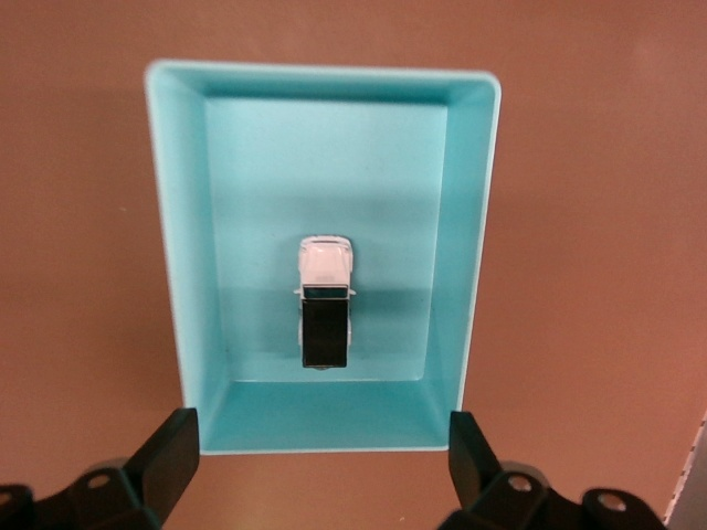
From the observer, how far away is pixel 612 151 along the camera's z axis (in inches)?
16.20

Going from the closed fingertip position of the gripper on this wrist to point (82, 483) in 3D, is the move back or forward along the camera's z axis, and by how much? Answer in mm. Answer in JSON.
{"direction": "back", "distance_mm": 59}

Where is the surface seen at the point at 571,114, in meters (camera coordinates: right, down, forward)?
(0.202, -0.143, 0.398)

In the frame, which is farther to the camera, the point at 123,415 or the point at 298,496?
the point at 298,496

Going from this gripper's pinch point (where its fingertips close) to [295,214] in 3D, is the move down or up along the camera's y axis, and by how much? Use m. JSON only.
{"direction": "up", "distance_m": 0.110}

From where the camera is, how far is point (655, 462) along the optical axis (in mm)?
544

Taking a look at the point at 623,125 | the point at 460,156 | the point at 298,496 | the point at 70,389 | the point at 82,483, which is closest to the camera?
the point at 82,483

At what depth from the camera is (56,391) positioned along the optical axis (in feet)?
1.515

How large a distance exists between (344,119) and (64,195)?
270 mm

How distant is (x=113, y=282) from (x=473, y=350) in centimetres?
38.5

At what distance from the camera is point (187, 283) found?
350 mm

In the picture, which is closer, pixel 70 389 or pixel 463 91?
pixel 463 91

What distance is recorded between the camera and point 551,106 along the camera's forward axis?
15.53 inches

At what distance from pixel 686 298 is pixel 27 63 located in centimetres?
68.6

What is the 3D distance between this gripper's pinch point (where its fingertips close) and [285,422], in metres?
0.272

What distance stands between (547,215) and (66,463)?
0.602 m

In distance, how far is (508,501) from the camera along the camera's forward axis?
0.098 m

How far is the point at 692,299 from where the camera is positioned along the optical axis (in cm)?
47.0

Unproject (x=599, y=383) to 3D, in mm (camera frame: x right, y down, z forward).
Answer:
(286, 138, 499)

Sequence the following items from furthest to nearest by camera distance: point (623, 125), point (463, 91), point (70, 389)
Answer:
1. point (70, 389)
2. point (623, 125)
3. point (463, 91)

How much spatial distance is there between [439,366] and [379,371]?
7.8 centimetres

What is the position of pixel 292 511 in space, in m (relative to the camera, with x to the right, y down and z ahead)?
(-0.081, 0.310, 0.536)

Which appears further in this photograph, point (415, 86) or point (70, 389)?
point (70, 389)

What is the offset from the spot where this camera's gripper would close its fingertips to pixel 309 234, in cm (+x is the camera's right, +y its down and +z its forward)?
(-3.5, -9.1, 25.6)

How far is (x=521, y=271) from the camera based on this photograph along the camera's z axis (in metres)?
0.447

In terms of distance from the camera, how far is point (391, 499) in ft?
1.768

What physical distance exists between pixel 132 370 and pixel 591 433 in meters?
0.545
